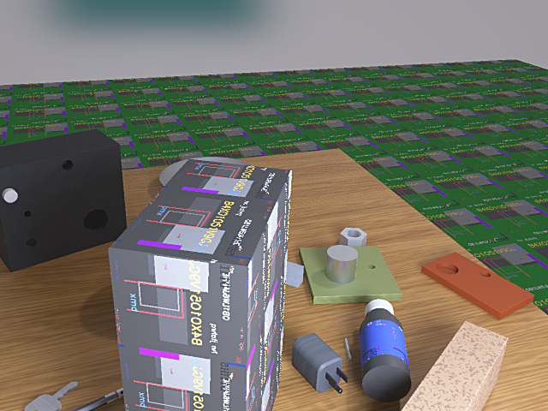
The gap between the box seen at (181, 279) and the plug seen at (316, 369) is 17 mm.
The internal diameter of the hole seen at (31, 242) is 12 mm.
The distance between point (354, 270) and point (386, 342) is 155 mm.
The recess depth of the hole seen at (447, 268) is 7 mm.
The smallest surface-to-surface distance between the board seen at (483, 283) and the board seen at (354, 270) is 44 mm.
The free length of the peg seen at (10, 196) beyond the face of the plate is 7 mm.
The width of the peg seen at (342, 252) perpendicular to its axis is 37 mm.
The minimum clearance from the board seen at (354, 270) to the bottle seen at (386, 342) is 44 mm.
